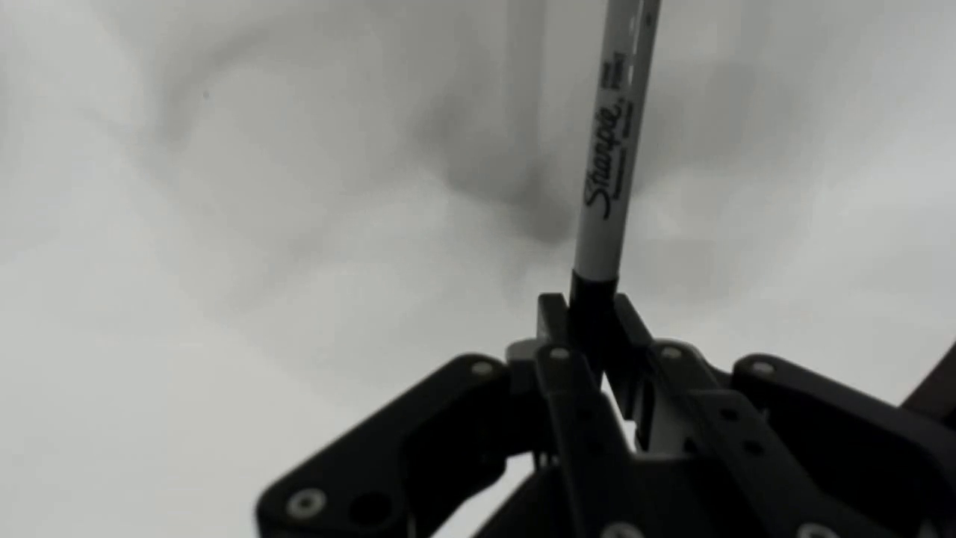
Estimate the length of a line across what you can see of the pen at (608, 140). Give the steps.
Real size ≈ 1.1 cm
Endpoints: (591, 138), (637, 145)
Size in pixels = √((637 − 591)² + (145 − 138)²) = 47 px
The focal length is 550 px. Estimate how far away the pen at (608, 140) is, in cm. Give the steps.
Distance = focal length × real size ÷ size in pixels = 550 × 1.1 ÷ 47 = 12.9 cm
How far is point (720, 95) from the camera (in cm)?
18.9
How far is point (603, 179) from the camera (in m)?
0.139
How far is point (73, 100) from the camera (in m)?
0.195
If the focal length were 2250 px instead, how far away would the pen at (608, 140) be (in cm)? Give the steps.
Distance = focal length × real size ÷ size in pixels = 2250 × 1.1 ÷ 47 = 52.7 cm
